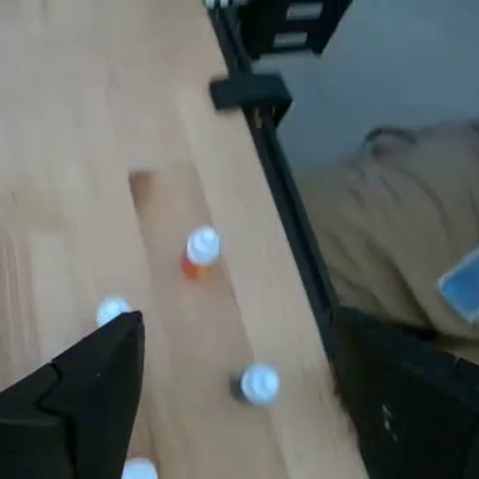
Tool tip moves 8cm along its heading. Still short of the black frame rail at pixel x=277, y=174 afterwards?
yes

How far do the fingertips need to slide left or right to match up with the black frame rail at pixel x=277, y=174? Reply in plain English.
Laterally, the black frame rail at pixel x=277, y=174 lies away from the gripper tips by 4.7cm right.

